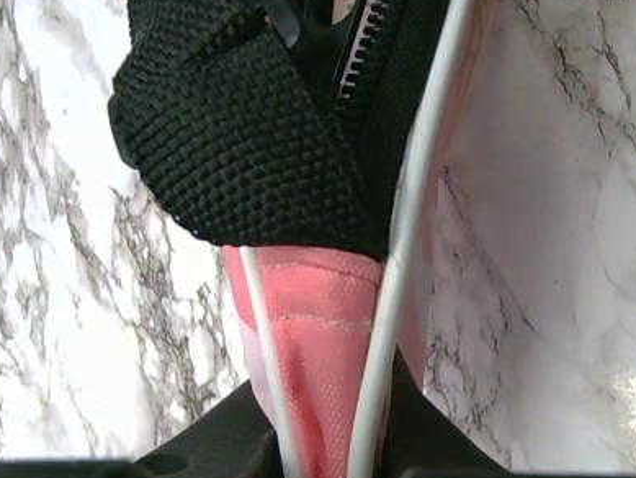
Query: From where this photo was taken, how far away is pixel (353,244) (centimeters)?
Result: 7.6 centimeters
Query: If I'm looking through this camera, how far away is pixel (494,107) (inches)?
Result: 12.6 inches
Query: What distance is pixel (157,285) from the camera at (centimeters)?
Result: 45.2 centimeters
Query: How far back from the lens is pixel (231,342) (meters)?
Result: 0.417 meters
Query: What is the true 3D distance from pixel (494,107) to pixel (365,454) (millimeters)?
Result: 274 millimeters
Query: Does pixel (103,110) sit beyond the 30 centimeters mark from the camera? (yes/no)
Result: yes
